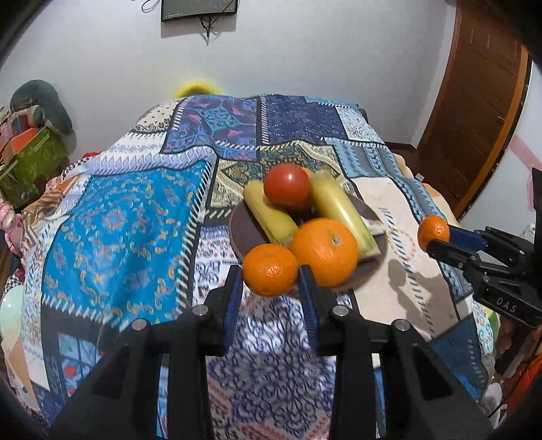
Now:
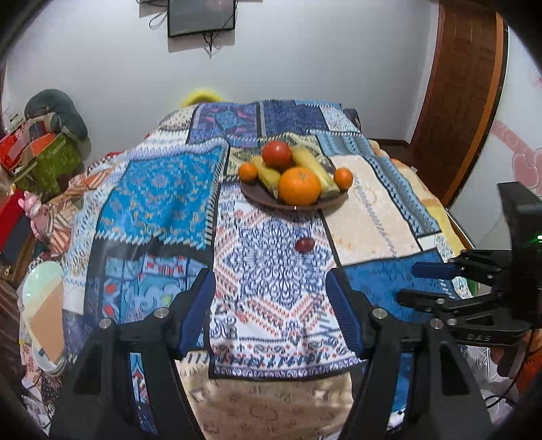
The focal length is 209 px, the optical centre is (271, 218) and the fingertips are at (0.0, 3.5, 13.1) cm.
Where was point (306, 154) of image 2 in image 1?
[331, 186]
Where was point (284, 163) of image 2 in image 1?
[298, 202]
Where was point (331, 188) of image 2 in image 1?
[371, 252]
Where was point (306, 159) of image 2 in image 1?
[333, 198]
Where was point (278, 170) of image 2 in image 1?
[290, 214]
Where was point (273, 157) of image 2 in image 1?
[283, 192]
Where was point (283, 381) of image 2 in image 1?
out of view
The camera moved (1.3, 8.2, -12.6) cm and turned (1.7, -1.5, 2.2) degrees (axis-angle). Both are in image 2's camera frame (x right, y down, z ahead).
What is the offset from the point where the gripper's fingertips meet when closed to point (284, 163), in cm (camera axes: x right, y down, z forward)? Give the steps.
Same point in image 1: (298, 202)
Lens distortion: small
With the camera's turn undone = (298, 202) rotated by (-1.7, 1.5, -2.2) degrees = (303, 207)
Disparity in y = 207 − 163 = 44 px
Pixels from centre = 207 − 218 = -11 px
Depth = (focal length × move down − pixels from centre × move ahead) ÷ disparity = (209 × 8.2 − (-11) × (-12.6)) ÷ 44 = (1713.8 − 138.6) ÷ 44 = 1575.2 ÷ 44 = 35.8 cm
Right of the camera ≈ 2.2 cm
Down from the camera ≈ -9.6 cm
From the fingertips = (right, down, depth) − fingertips = (2.2, -9.6, 35.8) − (0.0, 3.5, 13.1) = (2.2, -13.1, 22.7) cm
Between the fingers? no
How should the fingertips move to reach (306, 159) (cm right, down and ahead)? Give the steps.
Same point in image 1: (333, 198)
Lens distortion: small
With the camera's turn undone = (333, 198) rotated by (-1.7, 1.5, -2.2) degrees = (338, 202)
Disparity in y = 202 − 159 = 43 px
Pixels from centre = 202 − 218 = -16 px
Depth = (focal length × move down − pixels from centre × move ahead) ÷ disparity = (209 × 8.2 − (-16) × (-12.6)) ÷ 43 = (1713.8 − 201.6) ÷ 43 = 1512.2 ÷ 43 = 35.2 cm
Right of the camera ≈ 6.0 cm
Down from the camera ≈ -10.2 cm
From the fingertips = (right, down, depth) − fingertips = (6.0, -10.2, 35.2) − (0.0, 3.5, 13.1) = (6.0, -13.7, 22.1) cm
Between the fingers? no
